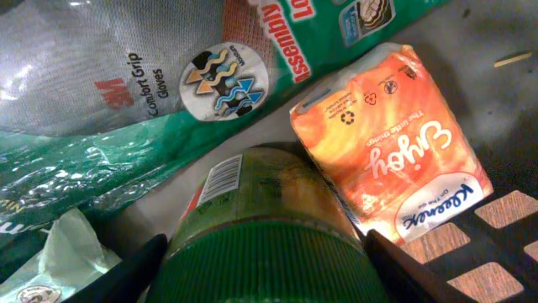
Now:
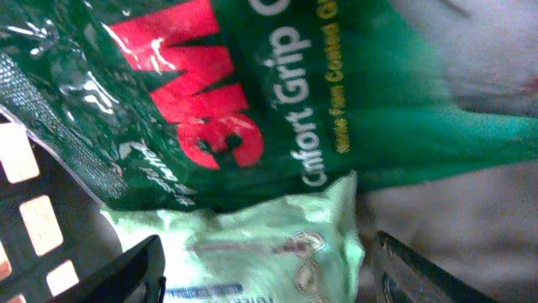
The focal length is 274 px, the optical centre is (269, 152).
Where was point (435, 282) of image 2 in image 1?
on the gripper
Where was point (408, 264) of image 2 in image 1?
on the gripper
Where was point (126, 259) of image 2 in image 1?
on the gripper
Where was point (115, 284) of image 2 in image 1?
on the gripper
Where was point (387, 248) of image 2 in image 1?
on the gripper
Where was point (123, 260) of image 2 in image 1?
on the gripper
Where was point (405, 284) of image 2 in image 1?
on the gripper
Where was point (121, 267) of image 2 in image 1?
on the gripper
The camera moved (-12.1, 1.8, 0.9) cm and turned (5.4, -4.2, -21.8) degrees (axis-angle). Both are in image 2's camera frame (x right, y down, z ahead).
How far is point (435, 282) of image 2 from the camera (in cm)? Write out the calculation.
Match in image 1: it moves with the camera, so can't triangulate
Depth by eye ~ 6.3 cm
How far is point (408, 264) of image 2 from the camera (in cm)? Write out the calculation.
Match in image 1: it moves with the camera, so can't triangulate
Depth by eye ~ 7.3 cm
